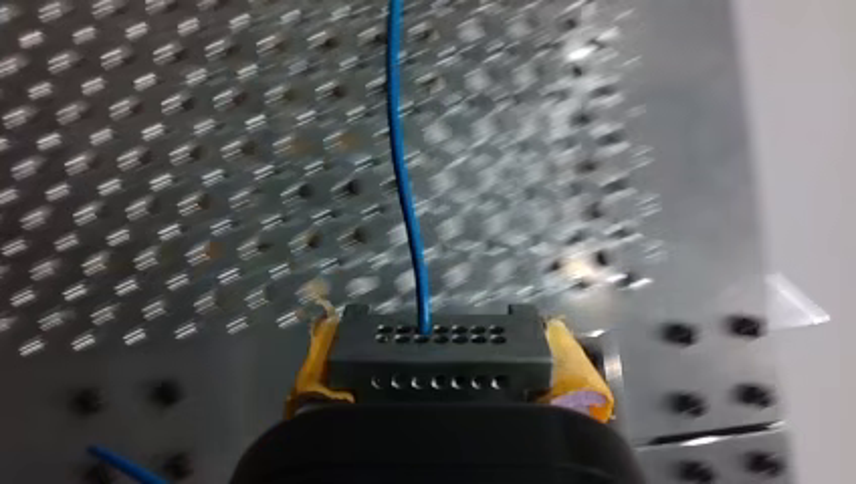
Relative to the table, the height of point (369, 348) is 5.4 inches.
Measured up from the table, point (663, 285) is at 0.0 inches.
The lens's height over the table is 9.7 inches.
